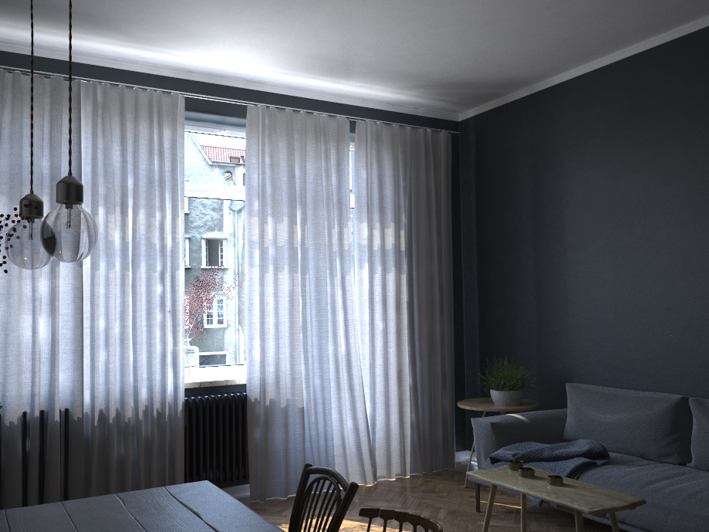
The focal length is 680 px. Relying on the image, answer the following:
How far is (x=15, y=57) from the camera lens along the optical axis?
4.28 m

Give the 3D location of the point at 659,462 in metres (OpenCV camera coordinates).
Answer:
(1.74, 1.12, 3.89)

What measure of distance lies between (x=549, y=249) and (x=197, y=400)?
109 inches

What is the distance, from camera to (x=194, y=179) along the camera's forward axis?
16.5ft

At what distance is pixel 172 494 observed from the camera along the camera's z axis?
2.23 meters

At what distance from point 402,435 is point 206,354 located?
1638 millimetres

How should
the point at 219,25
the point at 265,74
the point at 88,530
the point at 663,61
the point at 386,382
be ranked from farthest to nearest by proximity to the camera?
the point at 386,382, the point at 265,74, the point at 663,61, the point at 219,25, the point at 88,530

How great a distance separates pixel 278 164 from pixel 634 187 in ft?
7.95

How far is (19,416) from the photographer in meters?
4.02

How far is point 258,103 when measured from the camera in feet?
16.0

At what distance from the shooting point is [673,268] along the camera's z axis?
422 centimetres

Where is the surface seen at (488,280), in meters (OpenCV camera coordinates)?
(1.11, 0.12, 5.68)

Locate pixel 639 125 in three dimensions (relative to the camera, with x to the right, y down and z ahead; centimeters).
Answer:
(185, -91, 445)

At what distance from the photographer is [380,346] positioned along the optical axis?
17.4 ft

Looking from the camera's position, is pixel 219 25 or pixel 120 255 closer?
pixel 219 25

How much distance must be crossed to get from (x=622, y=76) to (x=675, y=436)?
234 centimetres

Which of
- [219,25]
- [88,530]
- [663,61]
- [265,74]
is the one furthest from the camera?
[265,74]

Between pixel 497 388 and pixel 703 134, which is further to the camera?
pixel 497 388

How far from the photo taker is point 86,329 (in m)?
4.21

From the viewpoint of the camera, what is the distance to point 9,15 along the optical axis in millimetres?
3876

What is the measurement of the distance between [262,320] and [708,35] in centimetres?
331

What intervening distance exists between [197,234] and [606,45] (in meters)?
3.09

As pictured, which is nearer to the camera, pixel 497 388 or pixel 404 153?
pixel 497 388
